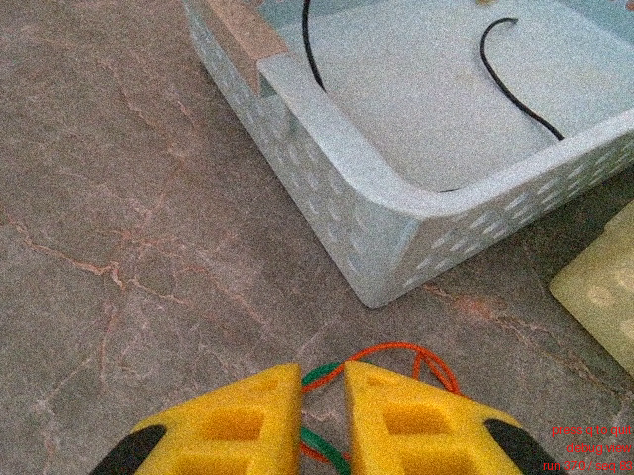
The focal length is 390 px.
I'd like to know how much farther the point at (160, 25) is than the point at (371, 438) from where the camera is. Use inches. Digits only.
7.5
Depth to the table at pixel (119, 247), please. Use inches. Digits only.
6.5
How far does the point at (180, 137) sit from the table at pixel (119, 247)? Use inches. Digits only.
2.7
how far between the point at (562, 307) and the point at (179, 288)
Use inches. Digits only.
6.3
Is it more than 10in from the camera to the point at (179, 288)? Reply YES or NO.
NO
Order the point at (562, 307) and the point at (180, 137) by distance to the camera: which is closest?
point at (562, 307)
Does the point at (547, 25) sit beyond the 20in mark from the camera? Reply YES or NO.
NO
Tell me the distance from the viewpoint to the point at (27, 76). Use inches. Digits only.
8.6
